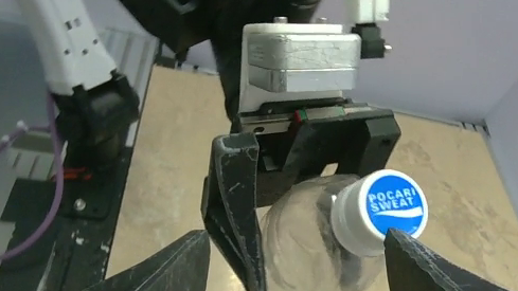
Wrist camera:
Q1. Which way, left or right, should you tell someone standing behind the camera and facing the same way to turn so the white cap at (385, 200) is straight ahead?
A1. Right.

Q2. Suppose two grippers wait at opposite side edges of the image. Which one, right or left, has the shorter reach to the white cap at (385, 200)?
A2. Right.

